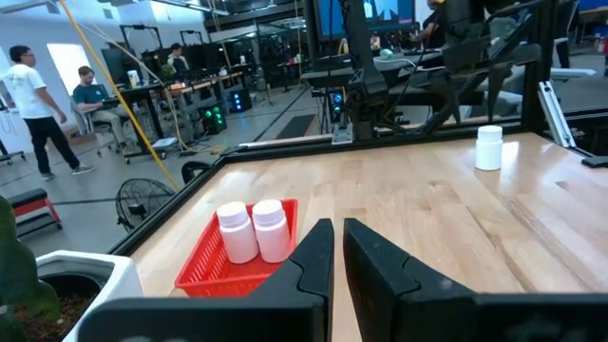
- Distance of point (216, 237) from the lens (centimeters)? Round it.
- Roughly 39 cm.
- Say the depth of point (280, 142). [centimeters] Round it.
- Depth: 85 cm.
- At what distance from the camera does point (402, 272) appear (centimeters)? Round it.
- Estimated at 7 cm.
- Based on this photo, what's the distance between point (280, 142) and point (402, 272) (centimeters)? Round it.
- approx 80 cm
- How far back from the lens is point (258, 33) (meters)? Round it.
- Its depth is about 4.37 m.
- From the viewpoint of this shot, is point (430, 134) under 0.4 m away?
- No
